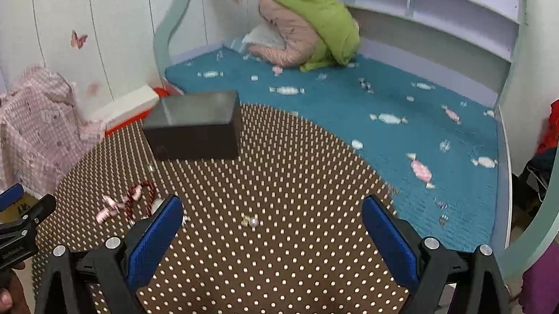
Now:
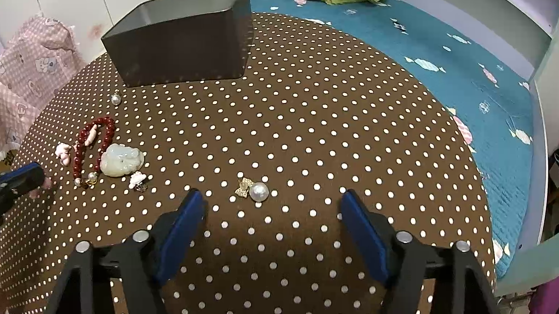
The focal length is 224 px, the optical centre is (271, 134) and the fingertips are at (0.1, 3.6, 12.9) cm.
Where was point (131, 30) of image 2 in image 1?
[161, 127]
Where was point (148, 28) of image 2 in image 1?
[174, 127]
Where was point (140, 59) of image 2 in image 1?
[167, 143]
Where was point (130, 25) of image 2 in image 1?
[157, 120]
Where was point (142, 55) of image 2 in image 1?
[169, 141]
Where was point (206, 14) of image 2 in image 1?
[216, 124]
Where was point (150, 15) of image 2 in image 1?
[171, 116]
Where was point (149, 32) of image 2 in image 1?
[175, 130]
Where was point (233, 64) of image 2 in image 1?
[232, 151]
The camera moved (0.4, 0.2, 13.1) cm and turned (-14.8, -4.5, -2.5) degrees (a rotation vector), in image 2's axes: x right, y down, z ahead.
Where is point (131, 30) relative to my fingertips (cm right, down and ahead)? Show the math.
Match in image 1: (161, 127)
Lens distortion: too large to triangulate
Depth by eye ≈ 15.6 cm
Right of the camera ≈ -12.6 cm
Down from the camera ≈ -9.4 cm
Offset = (right, down, depth) − fingertips = (-12.6, -9.4, 15.6) − (0.1, 3.6, 12.9) = (-12.7, -13.0, 2.7) cm
Would closing now pinch that exact spot? no
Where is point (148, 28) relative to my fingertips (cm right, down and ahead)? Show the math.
Match in image 1: (174, 127)
Lens distortion: too large to triangulate
Depth by eye ≈ 15.5 cm
Right of the camera ≈ -10.6 cm
Down from the camera ≈ -9.2 cm
Offset = (right, down, depth) − fingertips = (-10.6, -9.2, 15.5) − (0.1, 3.6, 12.9) = (-10.7, -12.8, 2.6) cm
Would closing now pinch that exact spot? no
